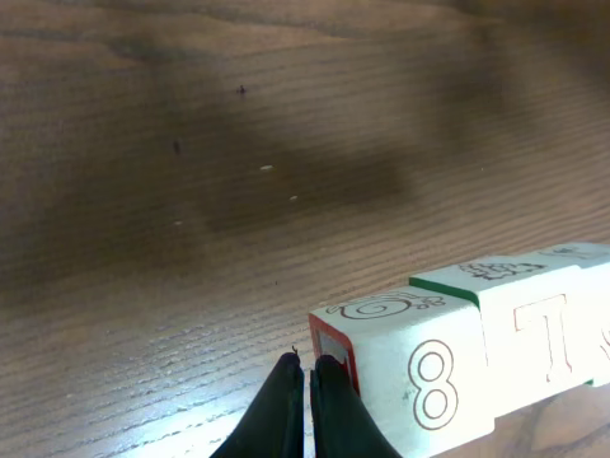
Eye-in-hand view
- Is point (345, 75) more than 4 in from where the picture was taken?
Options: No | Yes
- Yes
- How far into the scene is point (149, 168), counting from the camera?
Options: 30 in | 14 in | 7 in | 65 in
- 7 in
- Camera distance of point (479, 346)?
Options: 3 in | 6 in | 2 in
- 3 in
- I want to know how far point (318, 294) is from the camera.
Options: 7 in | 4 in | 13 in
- 7 in
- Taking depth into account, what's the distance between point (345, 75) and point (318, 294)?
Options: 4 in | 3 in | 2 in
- 4 in
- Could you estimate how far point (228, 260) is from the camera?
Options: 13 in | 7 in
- 7 in
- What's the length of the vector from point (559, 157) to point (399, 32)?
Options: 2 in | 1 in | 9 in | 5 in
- 5 in
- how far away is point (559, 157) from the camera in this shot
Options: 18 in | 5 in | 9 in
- 9 in
